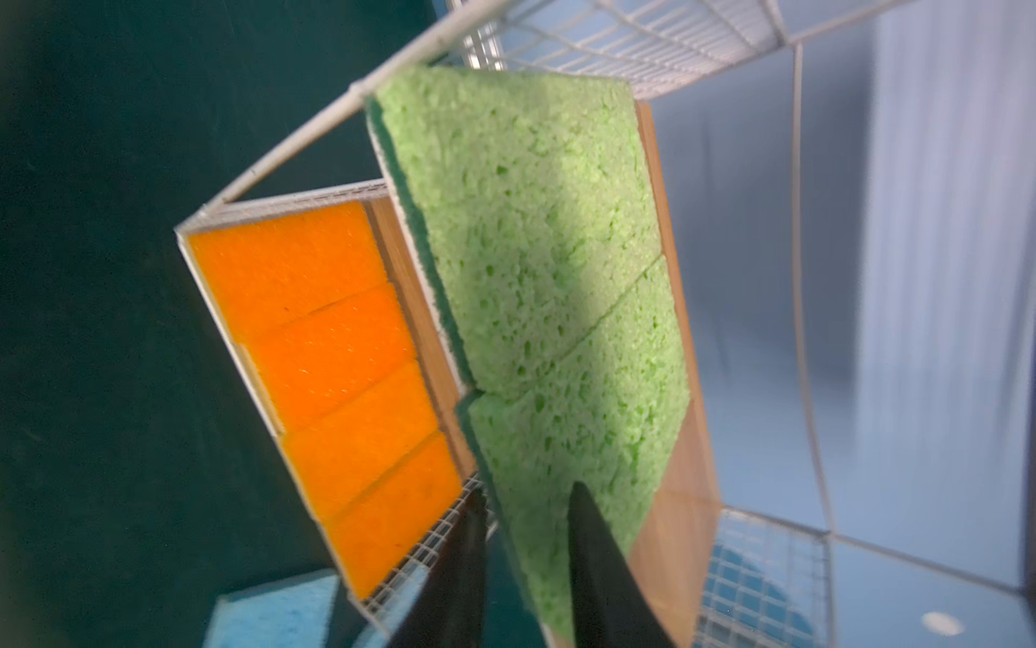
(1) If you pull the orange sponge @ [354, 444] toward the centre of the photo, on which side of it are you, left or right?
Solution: Right
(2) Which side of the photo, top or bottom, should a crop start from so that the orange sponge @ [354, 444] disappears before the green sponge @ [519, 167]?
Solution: Bottom
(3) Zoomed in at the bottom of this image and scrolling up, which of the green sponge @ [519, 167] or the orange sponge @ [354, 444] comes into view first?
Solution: The orange sponge
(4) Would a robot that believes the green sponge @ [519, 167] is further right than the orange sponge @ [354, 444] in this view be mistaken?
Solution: No
